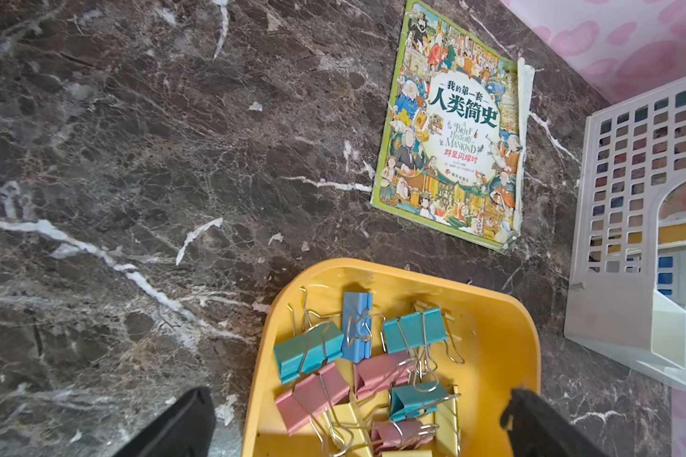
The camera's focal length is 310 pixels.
Of two statements, 'the picture book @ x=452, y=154 is left of the centre' and 'the picture book is right of the centre', which is false, the first or the second?

the first

Panning which way, right or left, would be sensible if you want the picture book centred in the shot?

right

